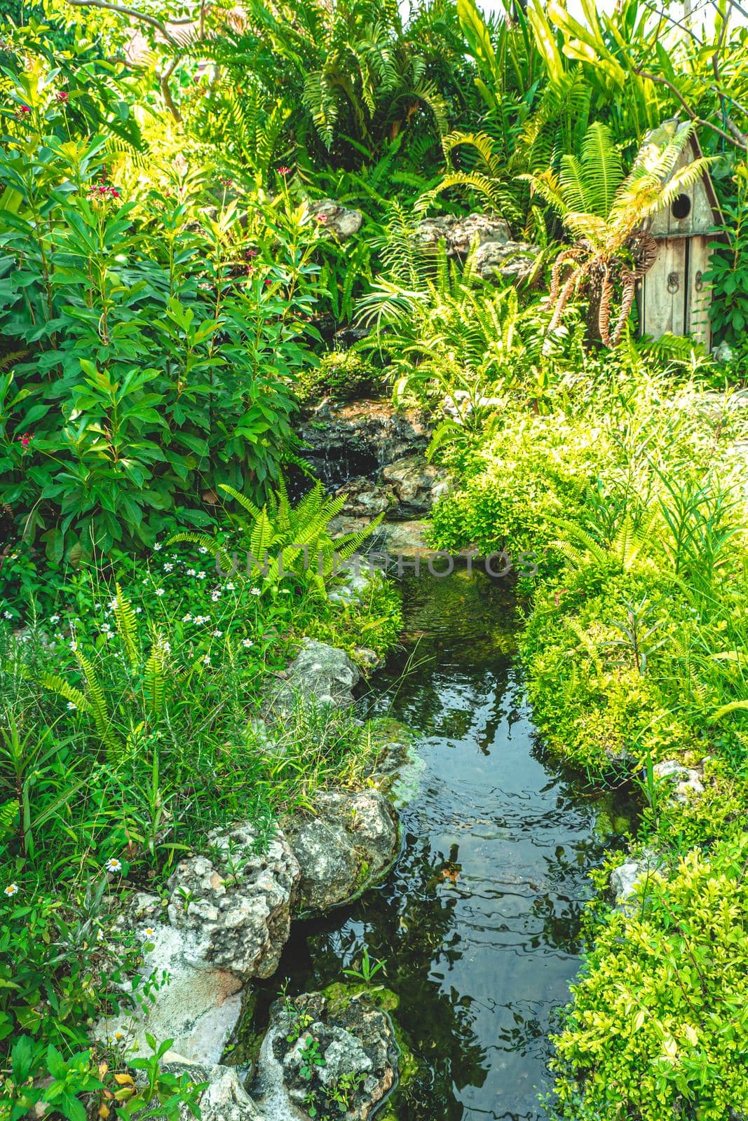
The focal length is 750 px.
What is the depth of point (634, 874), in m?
2.924
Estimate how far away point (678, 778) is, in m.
3.123
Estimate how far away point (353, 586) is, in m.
5.055
